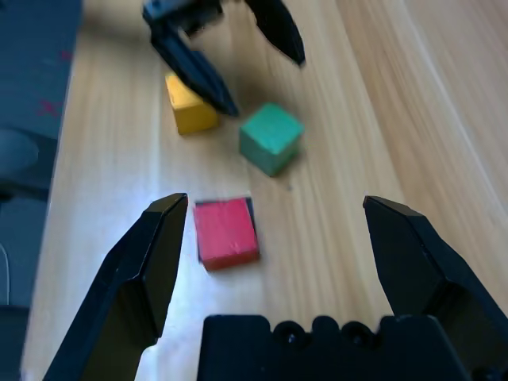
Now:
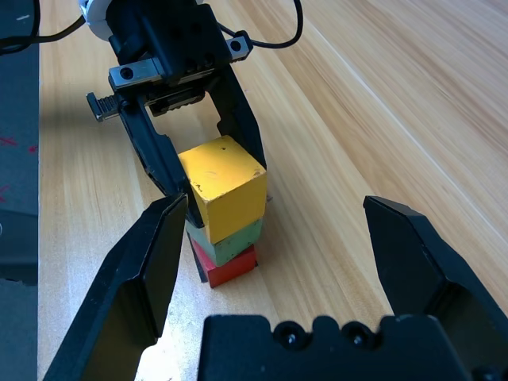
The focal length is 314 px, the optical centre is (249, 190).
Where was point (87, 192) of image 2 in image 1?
[110, 142]
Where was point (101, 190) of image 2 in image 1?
[123, 142]
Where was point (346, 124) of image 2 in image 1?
[399, 119]
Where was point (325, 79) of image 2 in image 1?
[390, 60]
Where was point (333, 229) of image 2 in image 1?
[349, 238]
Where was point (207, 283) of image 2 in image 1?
[203, 266]
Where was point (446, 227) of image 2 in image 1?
[477, 265]
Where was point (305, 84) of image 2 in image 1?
[366, 62]
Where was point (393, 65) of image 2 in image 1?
[479, 55]
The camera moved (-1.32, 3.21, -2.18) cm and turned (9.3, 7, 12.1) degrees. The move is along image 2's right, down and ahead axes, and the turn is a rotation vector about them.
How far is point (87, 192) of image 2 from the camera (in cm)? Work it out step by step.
Match in image 1: (110, 142)
Lens distortion: small
With the camera's turn undone = (110, 142) rotated by (-9.3, -7, -12.1) degrees = (60, 228)
Shift in y = 228 − 192 = 36 px
Pixels from centre = 228 − 190 = 38 px
Depth = (focal length × move down − pixels from centre × move ahead) / shift = (314 × 3.21 − 38 × (-2.18)) / 36 = (1007.94 − (-82.84)) / 36 = 1090.78 / 36 = 30.3 cm
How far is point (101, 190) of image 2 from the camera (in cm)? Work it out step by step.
Match in image 1: (123, 142)
Lens distortion: small
With the camera's turn undone = (123, 142) rotated by (-9.3, -7, -12.1) degrees = (75, 225)
Shift in y = 225 − 190 = 35 px
Pixels from centre = 225 − 190 = 35 px
Depth = (focal length × move down − pixels from centre × move ahead) / shift = (314 × 3.21 − 35 × (-2.18)) / 35 = (1007.94 − (-76.3)) / 35 = 1084.24 / 35 = 31.0 cm
